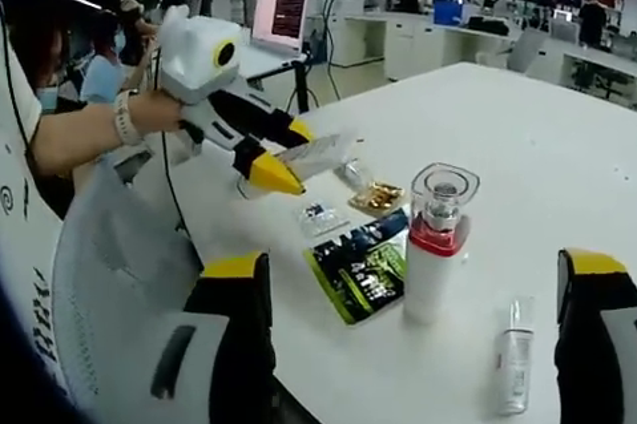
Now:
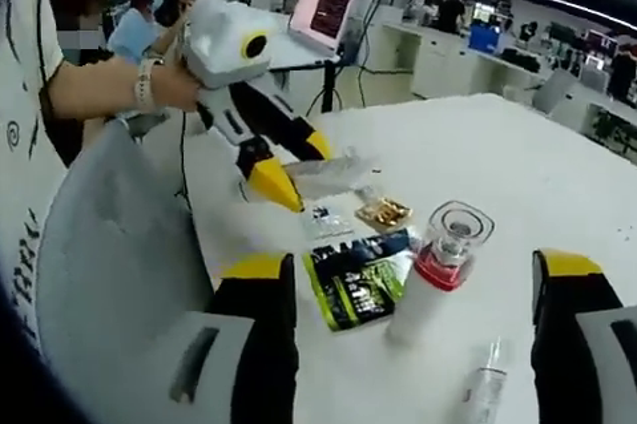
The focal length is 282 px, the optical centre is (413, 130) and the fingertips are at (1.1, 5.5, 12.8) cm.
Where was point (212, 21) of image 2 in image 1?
[179, 41]
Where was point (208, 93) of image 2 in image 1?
[190, 110]
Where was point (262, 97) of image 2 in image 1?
[240, 100]
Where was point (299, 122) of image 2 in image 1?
[278, 114]
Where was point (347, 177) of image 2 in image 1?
[335, 153]
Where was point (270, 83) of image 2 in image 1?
[243, 84]
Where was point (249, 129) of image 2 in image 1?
[238, 132]
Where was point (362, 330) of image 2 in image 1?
[378, 317]
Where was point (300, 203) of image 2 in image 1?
[300, 185]
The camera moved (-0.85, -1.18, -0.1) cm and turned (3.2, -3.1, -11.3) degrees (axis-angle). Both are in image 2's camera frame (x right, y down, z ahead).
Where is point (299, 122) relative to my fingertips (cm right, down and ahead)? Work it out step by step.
In image 1: (278, 114)
Lens distortion: too large to triangulate
Depth by eye ≈ 24.8 cm
Right of the camera ≈ -10.6 cm
Down from the camera ≈ -0.7 cm
Offset = (right, down, depth) - fingertips = (-10.6, -0.7, 24.8) - (1.1, 5.5, 12.8) = (-11.7, -6.2, 12.0) cm
Between the fingers? no
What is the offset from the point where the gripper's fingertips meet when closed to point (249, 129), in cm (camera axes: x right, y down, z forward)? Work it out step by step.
In image 1: (238, 132)
Lens distortion: too large to triangulate
Depth by eye ≈ 20.2 cm
Right of the camera ≈ -13.3 cm
Down from the camera ≈ -0.1 cm
Offset = (right, down, depth) - fingertips = (-13.3, -0.1, 20.2) - (1.1, 5.5, 12.8) = (-14.4, -5.6, 7.4) cm
Between the fingers? no
